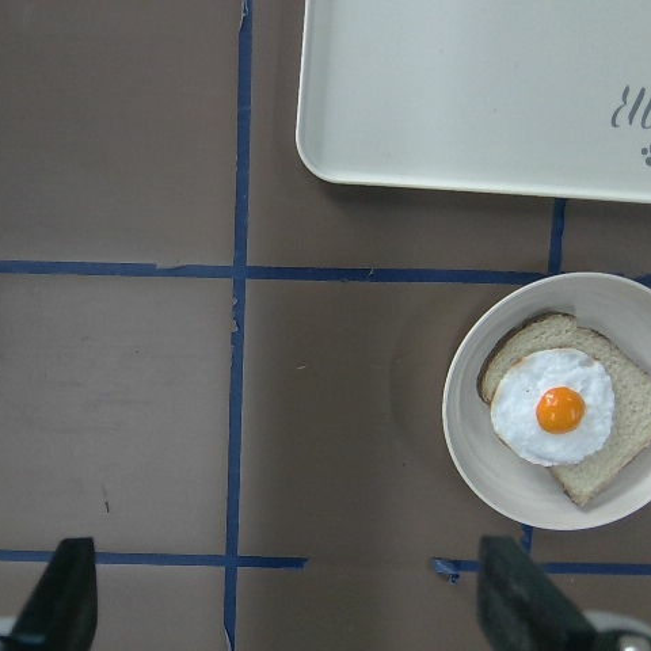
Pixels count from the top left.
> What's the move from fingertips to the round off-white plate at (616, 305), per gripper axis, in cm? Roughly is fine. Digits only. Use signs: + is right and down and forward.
+27, -4, +32
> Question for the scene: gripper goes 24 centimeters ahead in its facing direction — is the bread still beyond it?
Yes
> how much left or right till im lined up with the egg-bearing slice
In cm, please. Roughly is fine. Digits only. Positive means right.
+22
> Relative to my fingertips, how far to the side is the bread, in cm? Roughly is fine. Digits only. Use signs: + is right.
+29
